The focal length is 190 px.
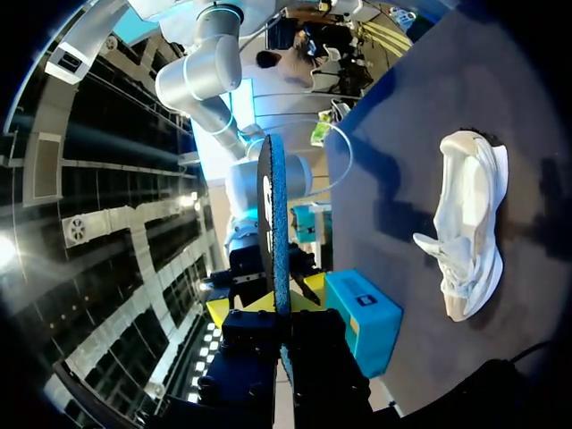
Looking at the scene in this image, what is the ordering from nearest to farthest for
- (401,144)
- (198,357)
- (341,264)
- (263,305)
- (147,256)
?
1. (263,305)
2. (401,144)
3. (341,264)
4. (147,256)
5. (198,357)

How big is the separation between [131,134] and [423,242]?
206.48 inches

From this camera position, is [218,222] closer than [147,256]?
Yes

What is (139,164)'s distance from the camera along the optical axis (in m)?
3.51

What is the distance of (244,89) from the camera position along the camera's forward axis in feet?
4.72

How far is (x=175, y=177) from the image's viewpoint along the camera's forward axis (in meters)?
5.00

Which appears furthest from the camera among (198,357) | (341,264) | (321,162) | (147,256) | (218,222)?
(198,357)

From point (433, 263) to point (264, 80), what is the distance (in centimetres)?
211.7

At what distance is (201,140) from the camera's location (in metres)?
1.69

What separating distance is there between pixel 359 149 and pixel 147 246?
489.1 centimetres

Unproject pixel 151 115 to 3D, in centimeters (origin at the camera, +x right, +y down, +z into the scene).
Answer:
(-365.1, -284.0, 364.6)

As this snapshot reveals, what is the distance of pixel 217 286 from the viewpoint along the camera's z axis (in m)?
0.19

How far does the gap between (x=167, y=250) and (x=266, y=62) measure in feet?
16.28

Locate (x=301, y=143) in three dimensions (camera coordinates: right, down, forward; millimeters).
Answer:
(199, -880, 2071)

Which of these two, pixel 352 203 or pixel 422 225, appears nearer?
pixel 422 225

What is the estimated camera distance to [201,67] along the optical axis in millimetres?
249

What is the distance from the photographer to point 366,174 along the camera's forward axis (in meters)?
0.59

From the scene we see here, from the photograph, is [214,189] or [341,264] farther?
[214,189]

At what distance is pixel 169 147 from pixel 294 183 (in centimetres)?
582.8

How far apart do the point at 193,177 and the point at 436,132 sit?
6714 millimetres

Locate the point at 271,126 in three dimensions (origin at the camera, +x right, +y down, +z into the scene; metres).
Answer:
(-0.148, -1.035, 1.931)

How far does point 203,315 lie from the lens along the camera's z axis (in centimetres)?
548.8

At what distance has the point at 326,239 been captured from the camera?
1978 mm
